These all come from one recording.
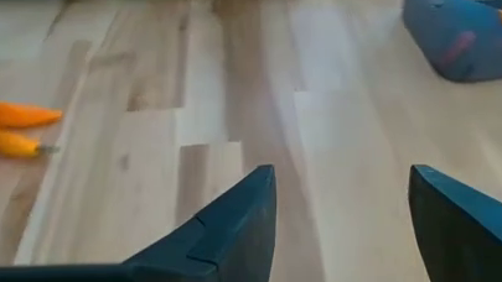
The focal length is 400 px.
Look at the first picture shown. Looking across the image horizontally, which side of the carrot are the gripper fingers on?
Right
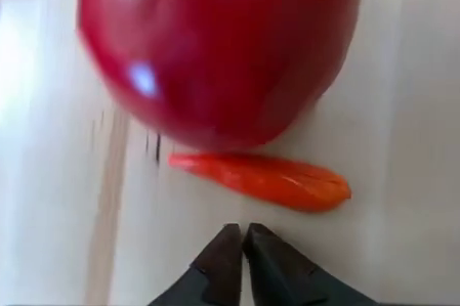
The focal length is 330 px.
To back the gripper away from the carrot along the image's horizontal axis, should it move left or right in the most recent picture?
Left
